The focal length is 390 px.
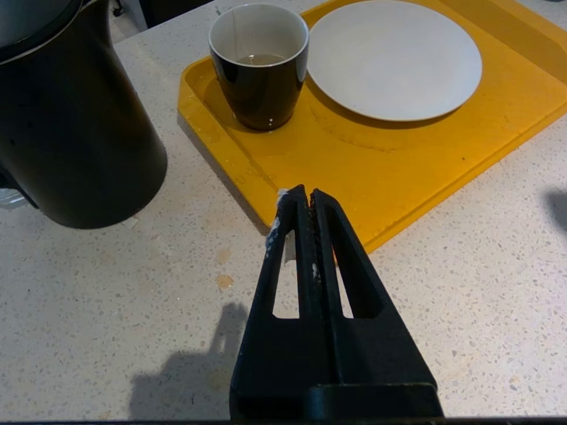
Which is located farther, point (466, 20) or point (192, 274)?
point (466, 20)

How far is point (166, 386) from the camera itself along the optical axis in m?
0.28

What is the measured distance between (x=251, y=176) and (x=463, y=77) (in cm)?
26.9

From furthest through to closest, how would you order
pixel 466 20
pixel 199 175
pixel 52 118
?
1. pixel 466 20
2. pixel 199 175
3. pixel 52 118

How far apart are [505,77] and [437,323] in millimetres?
310

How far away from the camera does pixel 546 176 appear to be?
0.38 m

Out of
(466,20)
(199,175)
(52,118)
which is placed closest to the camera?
(52,118)

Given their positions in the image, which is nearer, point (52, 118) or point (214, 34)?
point (52, 118)

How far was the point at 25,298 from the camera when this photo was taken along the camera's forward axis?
12.08 inches

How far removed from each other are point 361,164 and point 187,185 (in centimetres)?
17.1

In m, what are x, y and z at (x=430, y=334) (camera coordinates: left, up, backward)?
(-0.116, -0.096, -0.301)

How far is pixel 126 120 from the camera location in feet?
0.97

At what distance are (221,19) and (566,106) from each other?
36.9cm

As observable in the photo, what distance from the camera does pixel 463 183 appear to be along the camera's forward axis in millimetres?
364

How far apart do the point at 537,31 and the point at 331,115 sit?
0.26 meters

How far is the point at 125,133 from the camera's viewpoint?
11.74 inches

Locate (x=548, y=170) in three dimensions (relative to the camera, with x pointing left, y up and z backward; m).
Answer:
(-0.263, 0.042, -0.382)

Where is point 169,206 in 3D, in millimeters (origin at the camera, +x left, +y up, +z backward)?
(106, 6, -353)

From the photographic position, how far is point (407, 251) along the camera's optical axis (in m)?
0.34

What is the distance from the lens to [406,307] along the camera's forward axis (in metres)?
0.31

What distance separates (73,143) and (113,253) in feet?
0.34

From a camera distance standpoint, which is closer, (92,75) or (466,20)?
(92,75)

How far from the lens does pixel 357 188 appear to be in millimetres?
367
